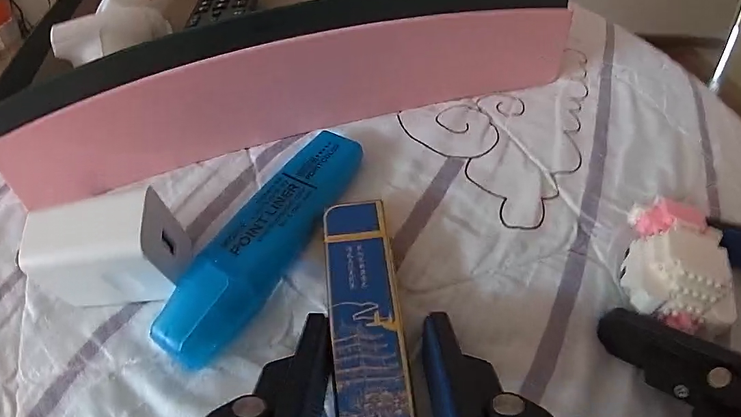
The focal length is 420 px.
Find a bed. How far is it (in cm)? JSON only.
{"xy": [520, 193], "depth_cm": 15.5}
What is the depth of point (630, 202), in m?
0.15
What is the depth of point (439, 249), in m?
0.14
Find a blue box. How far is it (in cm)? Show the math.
Location: (371, 323)
Edge pixels: (330, 332), (402, 326)
Apparent span = √((402 − 330)² + (332 − 326)²) = 72 px
Actual span ≈ 1.8 cm
Depth = focal length × actual span ÷ apparent span = 420 × 1.8 ÷ 72 = 10.5 cm
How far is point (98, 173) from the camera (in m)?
0.15
